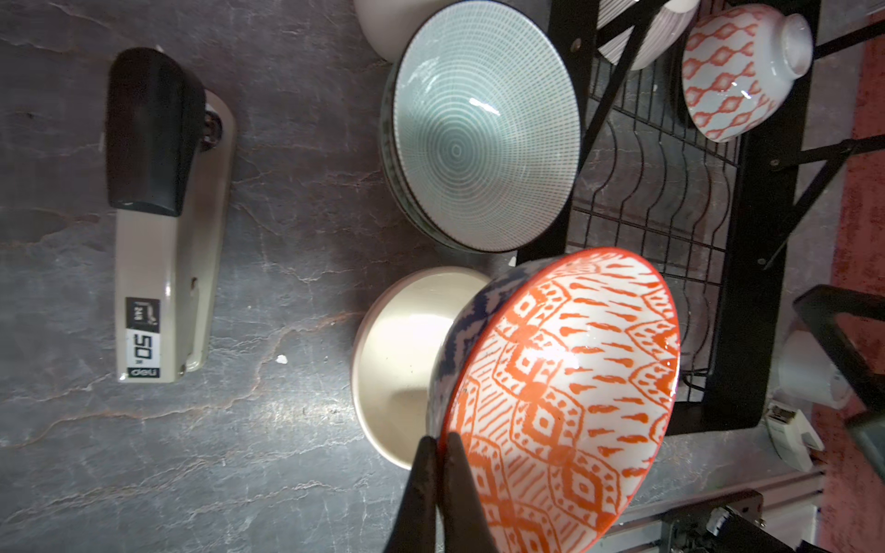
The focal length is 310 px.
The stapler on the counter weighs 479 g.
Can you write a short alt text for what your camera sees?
A gripper at a patterned bowl, with other bowls, a stapler and a black dish rack on a grey stone-look surface.
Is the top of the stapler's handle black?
Yes, the top of the stapler's handle is black.
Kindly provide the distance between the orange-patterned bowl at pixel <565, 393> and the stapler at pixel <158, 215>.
Somewhere around 20.6 centimetres.
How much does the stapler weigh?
479 g
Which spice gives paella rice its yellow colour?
Saffron
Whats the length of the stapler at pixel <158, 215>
Somewhere around 14.3 centimetres.
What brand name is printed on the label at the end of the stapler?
Deli
